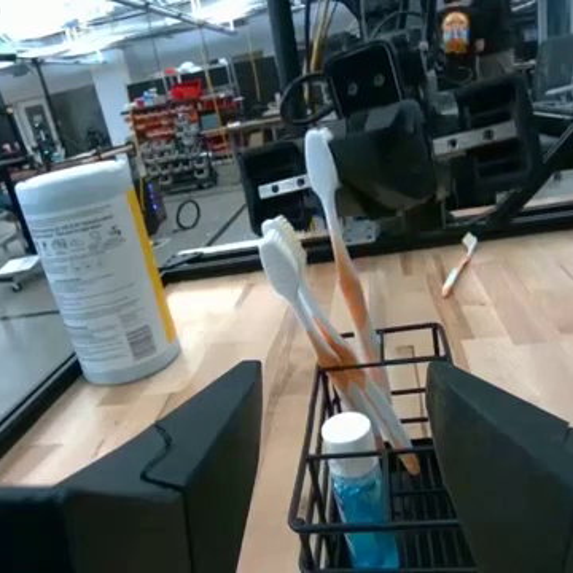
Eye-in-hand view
Query: In the direction the gripper is pointing, how far off is the teal tube at (x=352, y=476)?
Result: 94 mm or so.
Query: How far across, left or right, is the teal tube at (x=352, y=476) from the jaws?
Result: It's 15 mm right.
Query: Before grasping, in my camera's picture, do I need to go up or down to point straight at the teal tube at (x=352, y=476)?
Result: Down, in the image.
